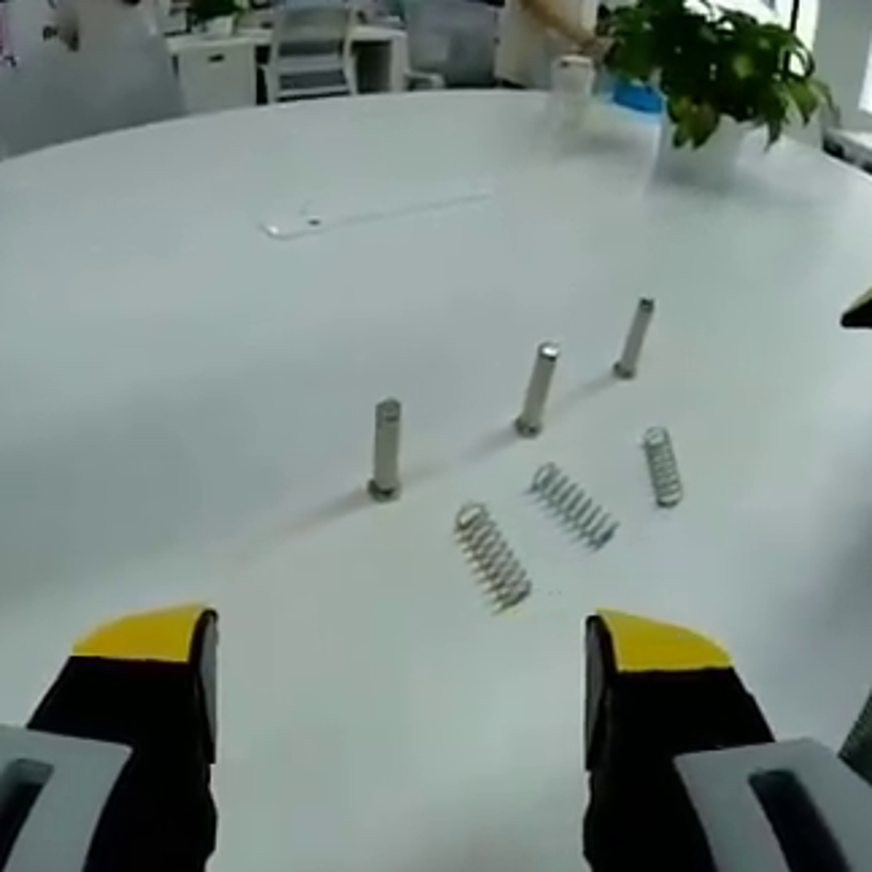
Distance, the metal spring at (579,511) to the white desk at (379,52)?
317.3 centimeters
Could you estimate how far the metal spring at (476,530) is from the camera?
27.3 centimeters
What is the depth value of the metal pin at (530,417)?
32.5 centimeters
